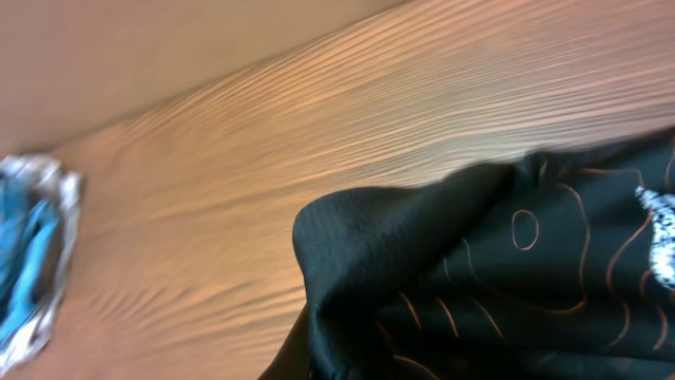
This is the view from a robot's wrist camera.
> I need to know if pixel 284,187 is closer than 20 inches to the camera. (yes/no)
Yes
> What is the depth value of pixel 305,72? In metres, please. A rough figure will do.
That's 0.38 metres.
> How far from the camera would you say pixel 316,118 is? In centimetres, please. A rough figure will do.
Close to 36 centimetres.
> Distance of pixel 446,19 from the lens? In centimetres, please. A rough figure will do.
32 centimetres or so.
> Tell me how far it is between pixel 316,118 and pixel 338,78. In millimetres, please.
About 48 millimetres, straight-line.
